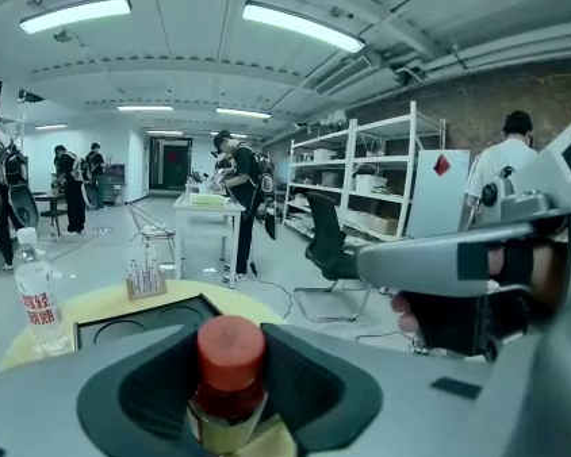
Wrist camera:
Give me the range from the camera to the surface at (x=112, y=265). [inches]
65.7 inches
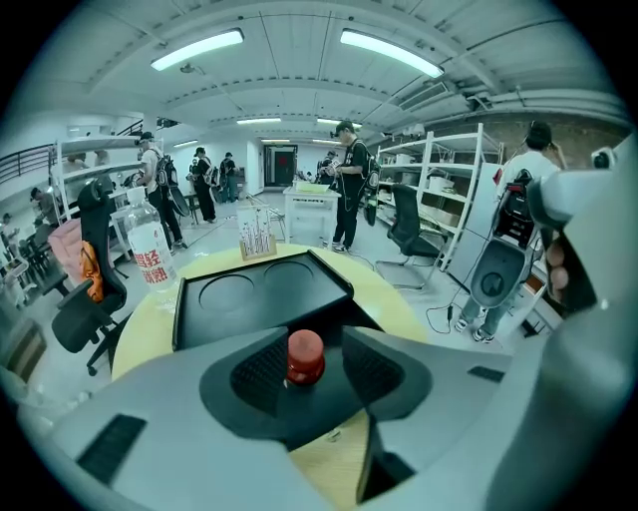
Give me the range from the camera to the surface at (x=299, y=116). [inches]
136.6 inches
